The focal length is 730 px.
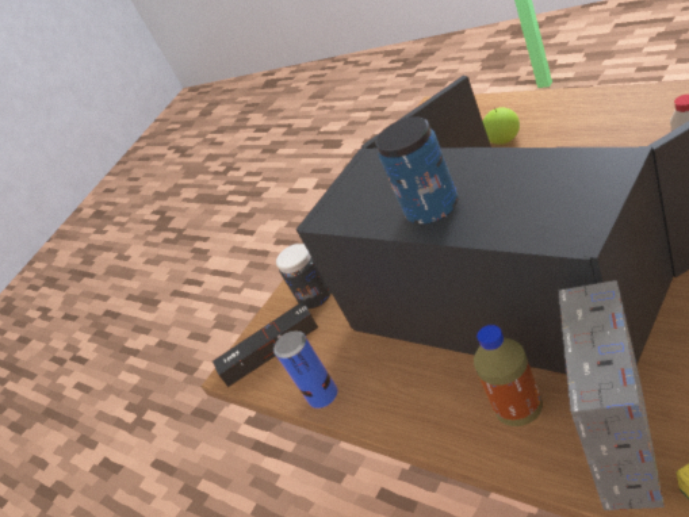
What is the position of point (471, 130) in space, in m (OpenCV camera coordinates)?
(0.226, -0.228, 1.324)

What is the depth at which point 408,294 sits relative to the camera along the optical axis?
109.0cm

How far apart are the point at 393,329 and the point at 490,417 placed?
0.232m

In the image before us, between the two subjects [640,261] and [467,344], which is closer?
[640,261]

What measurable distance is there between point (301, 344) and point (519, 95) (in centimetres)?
84.1

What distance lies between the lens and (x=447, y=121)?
1.291 meters

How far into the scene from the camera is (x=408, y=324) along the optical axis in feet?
3.776

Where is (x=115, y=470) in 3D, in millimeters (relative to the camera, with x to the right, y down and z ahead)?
(-727, 674, 2255)

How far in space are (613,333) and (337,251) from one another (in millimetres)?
435

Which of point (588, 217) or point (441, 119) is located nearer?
point (588, 217)

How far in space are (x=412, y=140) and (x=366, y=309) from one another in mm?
347

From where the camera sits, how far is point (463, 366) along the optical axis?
1.109 metres

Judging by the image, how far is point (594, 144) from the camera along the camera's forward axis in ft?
4.539

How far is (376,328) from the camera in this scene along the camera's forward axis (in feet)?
3.976

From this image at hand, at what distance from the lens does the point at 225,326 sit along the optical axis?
8.483 ft

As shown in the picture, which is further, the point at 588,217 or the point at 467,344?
the point at 467,344

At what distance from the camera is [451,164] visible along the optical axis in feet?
3.593
